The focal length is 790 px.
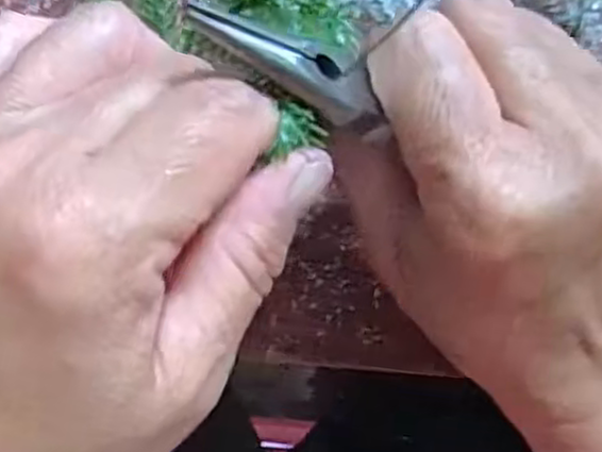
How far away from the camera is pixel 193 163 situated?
143 millimetres

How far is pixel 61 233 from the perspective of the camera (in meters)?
0.13

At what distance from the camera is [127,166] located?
0.458 feet

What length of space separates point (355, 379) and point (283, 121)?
0.28 metres

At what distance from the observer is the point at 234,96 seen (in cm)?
15.0

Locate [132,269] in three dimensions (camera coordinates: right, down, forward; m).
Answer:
(-0.029, 0.008, 0.137)

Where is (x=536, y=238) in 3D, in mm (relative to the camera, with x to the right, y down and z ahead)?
(48, 3, 158)

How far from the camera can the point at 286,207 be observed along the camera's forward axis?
0.16 metres

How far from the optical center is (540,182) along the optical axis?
0.511 feet

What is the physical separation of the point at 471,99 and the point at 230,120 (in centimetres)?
5.0

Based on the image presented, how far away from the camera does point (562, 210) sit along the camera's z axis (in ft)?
0.51

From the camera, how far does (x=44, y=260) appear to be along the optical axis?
0.430 feet

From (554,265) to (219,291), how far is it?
2.77 inches

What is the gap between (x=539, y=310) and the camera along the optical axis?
171 millimetres

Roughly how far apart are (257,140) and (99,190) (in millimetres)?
32

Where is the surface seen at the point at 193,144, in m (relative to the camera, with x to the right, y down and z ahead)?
(-0.019, -0.014, 0.143)

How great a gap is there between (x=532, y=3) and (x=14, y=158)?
169mm

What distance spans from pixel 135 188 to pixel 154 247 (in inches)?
0.42
